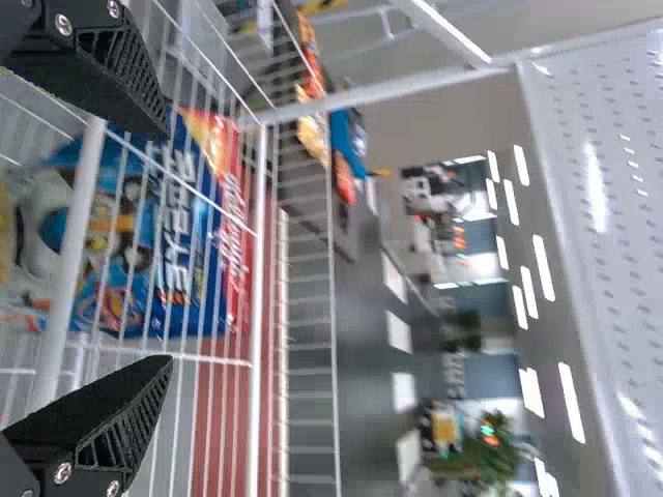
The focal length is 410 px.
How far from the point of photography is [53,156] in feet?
1.536

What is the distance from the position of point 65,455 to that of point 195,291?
397mm

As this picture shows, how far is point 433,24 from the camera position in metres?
0.436

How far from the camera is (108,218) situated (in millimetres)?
437

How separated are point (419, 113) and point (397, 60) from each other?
27.7 cm

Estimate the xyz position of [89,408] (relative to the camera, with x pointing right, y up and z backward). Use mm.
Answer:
(-56, -37, -92)

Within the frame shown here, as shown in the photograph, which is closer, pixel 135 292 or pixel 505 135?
pixel 135 292

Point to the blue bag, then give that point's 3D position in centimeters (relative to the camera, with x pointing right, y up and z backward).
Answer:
(186, 227), at (-16.7, 2.1, -45.6)

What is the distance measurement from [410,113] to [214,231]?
1.707 m

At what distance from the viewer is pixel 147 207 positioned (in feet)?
1.462

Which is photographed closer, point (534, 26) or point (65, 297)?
point (65, 297)

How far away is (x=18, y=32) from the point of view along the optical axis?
8.6 centimetres

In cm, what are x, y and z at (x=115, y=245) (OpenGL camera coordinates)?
(-23.5, 0.0, -43.3)

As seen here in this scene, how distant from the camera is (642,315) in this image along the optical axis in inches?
14.27

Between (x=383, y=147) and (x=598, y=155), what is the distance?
6.072 ft

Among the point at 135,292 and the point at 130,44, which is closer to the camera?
the point at 130,44

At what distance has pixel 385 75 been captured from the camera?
184.1cm

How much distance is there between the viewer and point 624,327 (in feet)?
1.192
